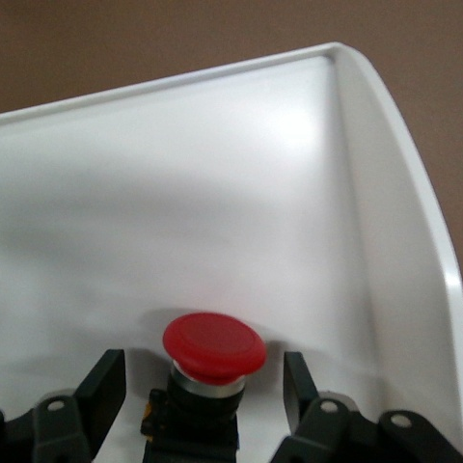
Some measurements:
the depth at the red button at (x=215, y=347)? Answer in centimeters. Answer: Looks like 13.6 centimeters.
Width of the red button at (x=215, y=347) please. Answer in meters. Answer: I'd put it at 0.037 meters.
